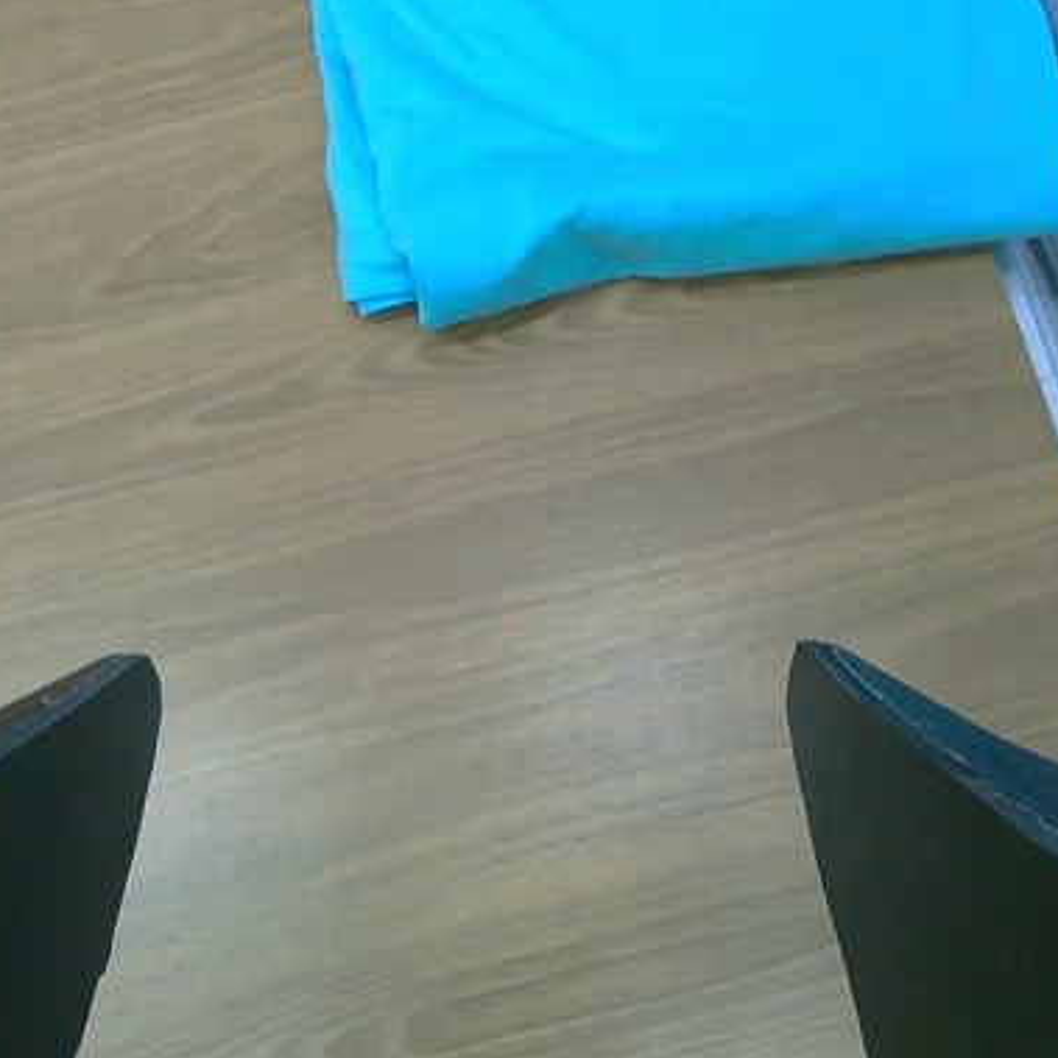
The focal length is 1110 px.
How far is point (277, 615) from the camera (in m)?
0.36
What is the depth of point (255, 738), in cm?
35.3
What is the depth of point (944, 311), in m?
0.38
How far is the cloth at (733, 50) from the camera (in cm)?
38.2
